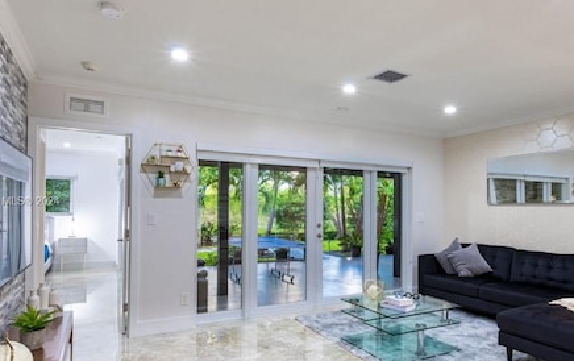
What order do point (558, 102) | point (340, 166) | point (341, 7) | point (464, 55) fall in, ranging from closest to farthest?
point (341, 7) < point (464, 55) < point (558, 102) < point (340, 166)

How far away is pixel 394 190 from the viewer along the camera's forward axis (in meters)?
5.69

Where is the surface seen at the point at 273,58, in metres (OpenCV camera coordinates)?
(-0.10, -0.94, 3.25)

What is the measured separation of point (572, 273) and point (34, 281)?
201 inches

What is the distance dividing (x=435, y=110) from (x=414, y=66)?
1.50 meters

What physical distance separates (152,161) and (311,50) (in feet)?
6.59

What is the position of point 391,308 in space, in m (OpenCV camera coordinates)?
(0.92, 1.12, 3.47)

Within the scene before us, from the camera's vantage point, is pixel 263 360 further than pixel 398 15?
Yes

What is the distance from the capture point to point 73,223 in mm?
8351

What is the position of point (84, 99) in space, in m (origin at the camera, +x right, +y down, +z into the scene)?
(-1.85, -0.74, 4.00)

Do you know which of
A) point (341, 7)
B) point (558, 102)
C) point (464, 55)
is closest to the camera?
point (341, 7)

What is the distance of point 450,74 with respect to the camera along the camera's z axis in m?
3.46

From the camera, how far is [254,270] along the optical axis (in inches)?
185

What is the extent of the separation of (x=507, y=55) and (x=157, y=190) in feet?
10.9

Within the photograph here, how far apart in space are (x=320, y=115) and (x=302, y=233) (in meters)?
1.46

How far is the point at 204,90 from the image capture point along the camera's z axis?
4.13 meters

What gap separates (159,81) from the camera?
12.8ft

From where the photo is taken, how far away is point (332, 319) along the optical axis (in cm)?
445

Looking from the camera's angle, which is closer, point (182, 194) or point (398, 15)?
point (398, 15)

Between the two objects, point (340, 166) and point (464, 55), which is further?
point (340, 166)

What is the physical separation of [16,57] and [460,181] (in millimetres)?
5161

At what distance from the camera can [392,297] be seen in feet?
12.0

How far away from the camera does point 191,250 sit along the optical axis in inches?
169
